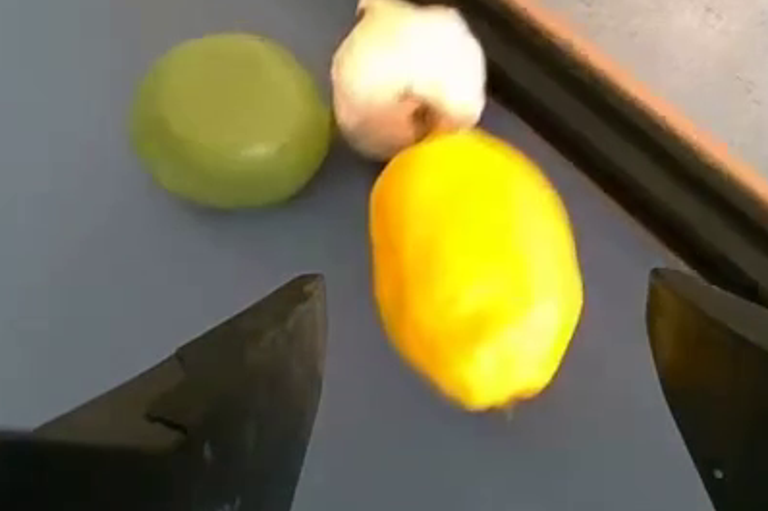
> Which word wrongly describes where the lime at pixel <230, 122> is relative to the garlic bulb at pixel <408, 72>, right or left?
right
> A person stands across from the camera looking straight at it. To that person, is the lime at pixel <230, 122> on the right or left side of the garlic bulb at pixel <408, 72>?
right
